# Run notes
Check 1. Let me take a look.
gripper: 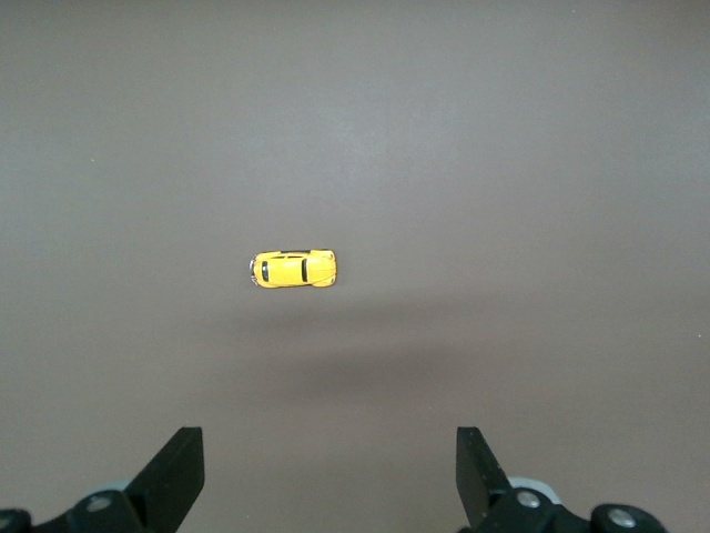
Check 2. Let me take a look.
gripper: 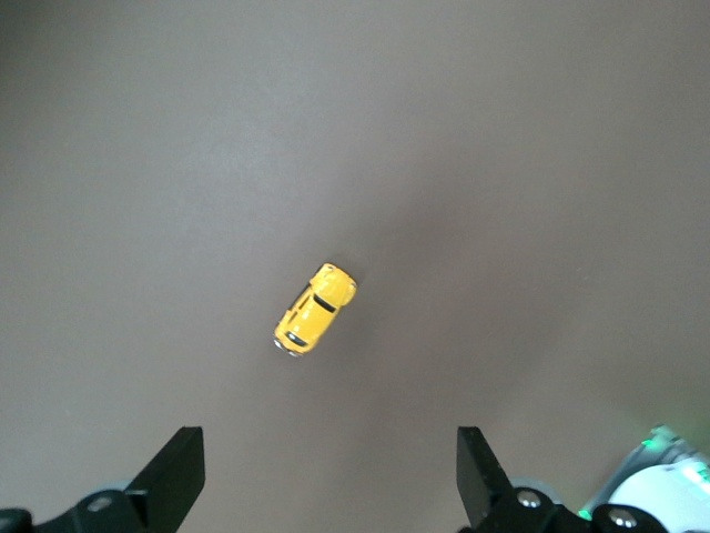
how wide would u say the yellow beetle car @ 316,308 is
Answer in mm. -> 46 millimeters
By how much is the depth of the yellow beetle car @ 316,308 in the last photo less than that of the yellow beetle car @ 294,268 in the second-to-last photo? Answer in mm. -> 78 millimeters
